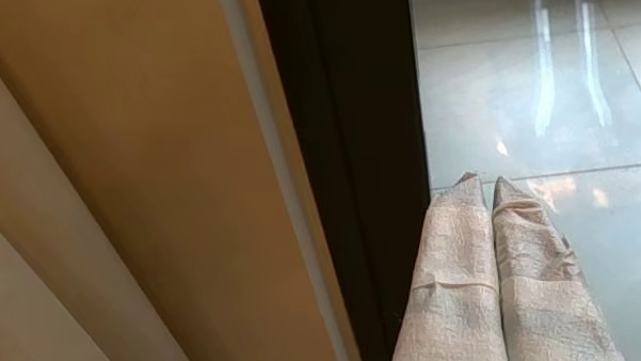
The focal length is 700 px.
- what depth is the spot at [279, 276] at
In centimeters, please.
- 60.4 centimeters
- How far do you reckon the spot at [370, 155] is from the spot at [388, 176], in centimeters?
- 3.2 centimeters
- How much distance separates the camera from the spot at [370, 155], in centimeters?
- 62.6 centimeters
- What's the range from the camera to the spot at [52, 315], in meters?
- 0.490 meters
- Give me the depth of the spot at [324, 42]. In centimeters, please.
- 55.2 centimeters
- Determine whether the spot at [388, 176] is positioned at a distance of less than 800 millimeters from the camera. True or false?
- true
